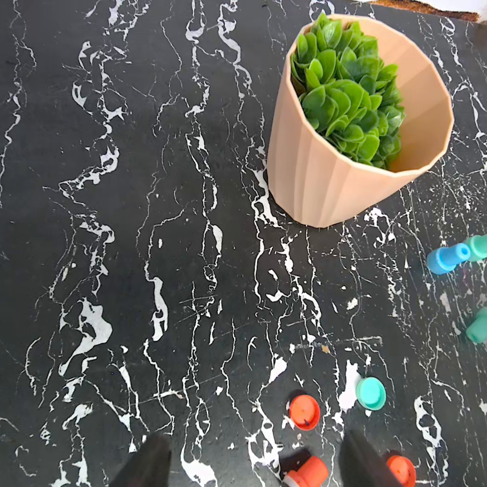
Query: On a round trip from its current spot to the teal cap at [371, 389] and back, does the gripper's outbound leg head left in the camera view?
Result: No.
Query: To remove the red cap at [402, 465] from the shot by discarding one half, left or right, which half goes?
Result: Right.
